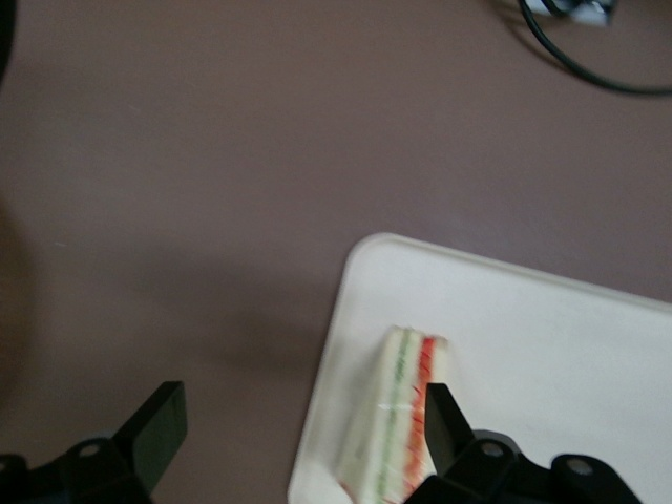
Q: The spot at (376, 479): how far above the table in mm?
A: 83
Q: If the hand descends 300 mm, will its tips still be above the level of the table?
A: No.
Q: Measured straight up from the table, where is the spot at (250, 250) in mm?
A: 0
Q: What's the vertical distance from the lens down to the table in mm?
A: 360
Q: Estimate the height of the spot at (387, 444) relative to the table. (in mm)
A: 74
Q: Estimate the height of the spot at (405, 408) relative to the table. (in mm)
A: 54
